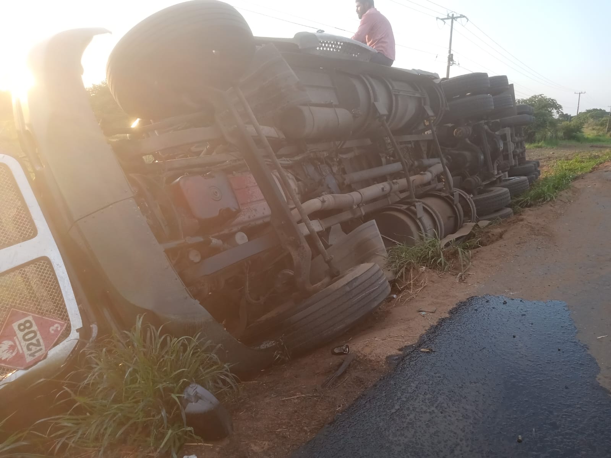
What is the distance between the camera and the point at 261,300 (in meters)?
3.09

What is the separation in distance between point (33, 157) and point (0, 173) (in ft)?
1.01

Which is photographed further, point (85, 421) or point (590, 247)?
point (590, 247)

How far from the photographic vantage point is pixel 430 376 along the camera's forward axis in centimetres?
222

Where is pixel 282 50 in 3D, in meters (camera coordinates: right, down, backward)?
(-0.22, -1.71, -4.01)

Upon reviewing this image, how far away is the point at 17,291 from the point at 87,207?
19.9 inches

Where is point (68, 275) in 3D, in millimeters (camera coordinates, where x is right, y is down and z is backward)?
(-1164, 230, -2066)

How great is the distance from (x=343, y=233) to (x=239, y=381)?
2114mm

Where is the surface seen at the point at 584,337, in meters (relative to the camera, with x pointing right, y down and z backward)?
(1.68, 0.65, -2.53)

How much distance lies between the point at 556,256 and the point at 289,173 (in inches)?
108

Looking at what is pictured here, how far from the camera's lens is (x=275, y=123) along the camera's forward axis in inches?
156

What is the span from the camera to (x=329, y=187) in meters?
4.28

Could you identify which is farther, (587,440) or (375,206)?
(375,206)

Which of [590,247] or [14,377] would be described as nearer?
[14,377]

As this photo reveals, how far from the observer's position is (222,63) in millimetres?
2746

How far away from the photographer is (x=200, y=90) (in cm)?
275

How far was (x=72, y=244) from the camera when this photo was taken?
2.21 m

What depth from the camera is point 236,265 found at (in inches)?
114

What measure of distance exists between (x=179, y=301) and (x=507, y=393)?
171cm

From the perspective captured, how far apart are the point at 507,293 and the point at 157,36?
3.12 metres

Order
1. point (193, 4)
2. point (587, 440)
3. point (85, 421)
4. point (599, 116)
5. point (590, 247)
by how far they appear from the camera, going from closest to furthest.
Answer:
point (587, 440)
point (85, 421)
point (193, 4)
point (590, 247)
point (599, 116)

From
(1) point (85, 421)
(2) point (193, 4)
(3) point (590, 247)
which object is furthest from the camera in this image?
(3) point (590, 247)

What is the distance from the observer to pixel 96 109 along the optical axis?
3.04 metres
